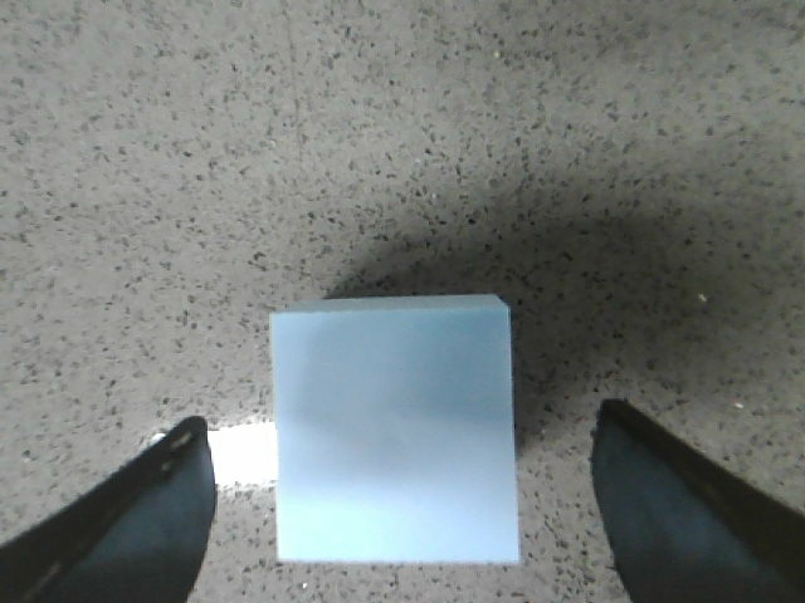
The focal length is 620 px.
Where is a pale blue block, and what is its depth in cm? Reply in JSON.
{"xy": [393, 386], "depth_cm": 15.3}
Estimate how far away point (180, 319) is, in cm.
21.9
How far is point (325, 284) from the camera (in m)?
0.214
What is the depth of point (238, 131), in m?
0.216
